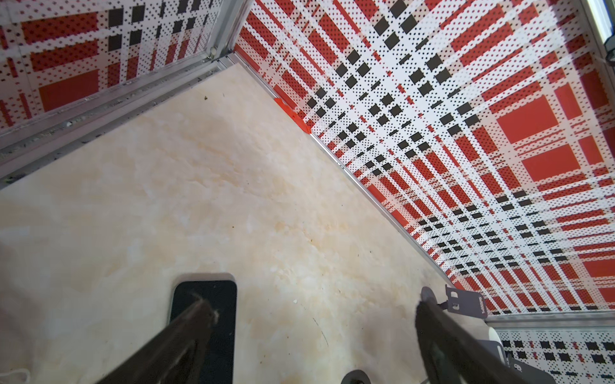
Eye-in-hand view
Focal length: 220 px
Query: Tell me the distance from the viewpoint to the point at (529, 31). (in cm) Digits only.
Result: 32.7
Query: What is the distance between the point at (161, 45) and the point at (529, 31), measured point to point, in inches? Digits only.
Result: 23.1
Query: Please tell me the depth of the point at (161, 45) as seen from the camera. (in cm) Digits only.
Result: 36.2
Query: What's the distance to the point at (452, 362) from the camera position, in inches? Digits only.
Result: 2.8
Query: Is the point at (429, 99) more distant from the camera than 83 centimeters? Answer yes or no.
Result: no
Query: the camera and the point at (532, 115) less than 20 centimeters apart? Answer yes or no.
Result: no
